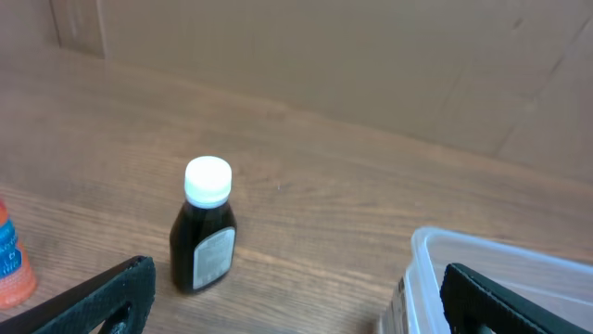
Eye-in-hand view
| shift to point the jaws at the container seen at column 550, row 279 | Right: 18.8 centimeters and down: 9.9 centimeters |
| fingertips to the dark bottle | 12.4 centimeters |
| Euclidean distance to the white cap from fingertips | 11.9 centimeters |
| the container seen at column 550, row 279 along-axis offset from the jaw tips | 9.2 centimeters |
